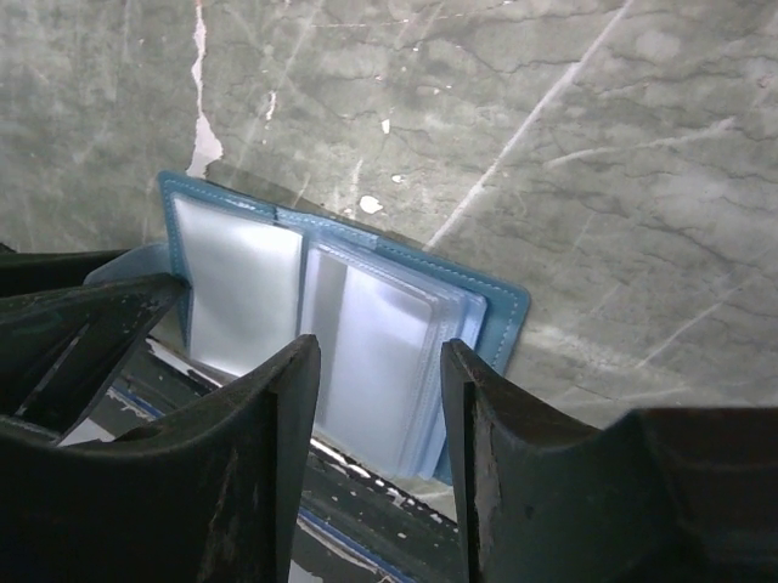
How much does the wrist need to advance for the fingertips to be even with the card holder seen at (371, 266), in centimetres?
3.8
